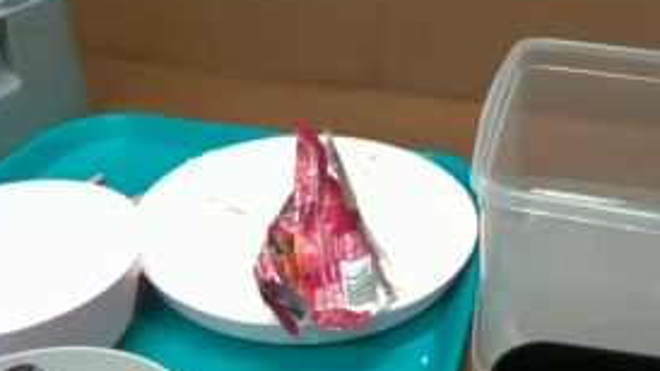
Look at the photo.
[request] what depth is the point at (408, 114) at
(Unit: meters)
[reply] 0.603 meters
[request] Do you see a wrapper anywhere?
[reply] yes
